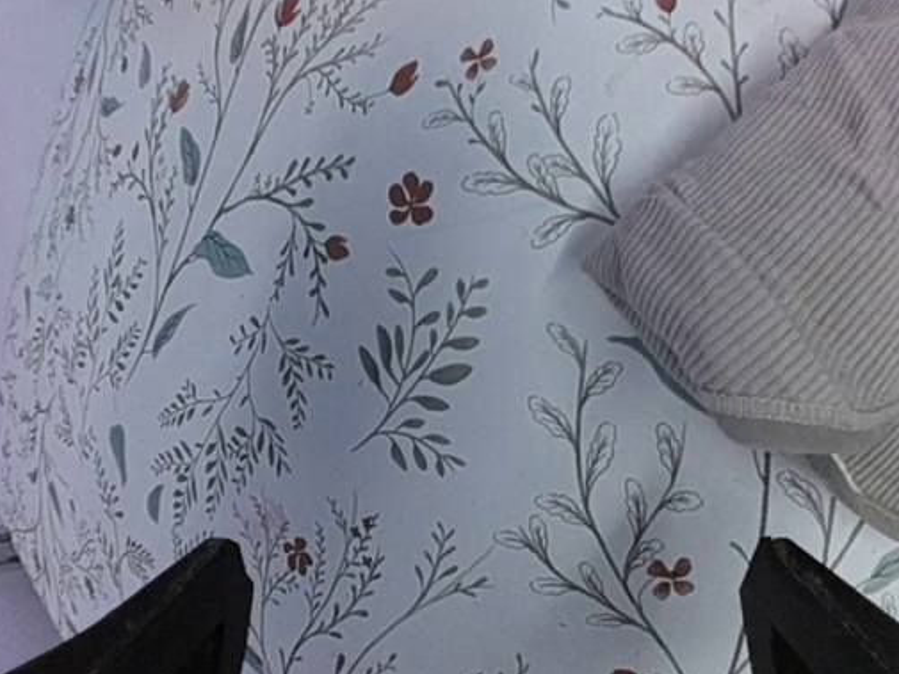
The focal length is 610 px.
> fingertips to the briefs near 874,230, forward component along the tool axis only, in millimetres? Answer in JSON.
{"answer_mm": 19}
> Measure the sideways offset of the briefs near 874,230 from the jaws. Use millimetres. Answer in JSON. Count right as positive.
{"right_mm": 62}
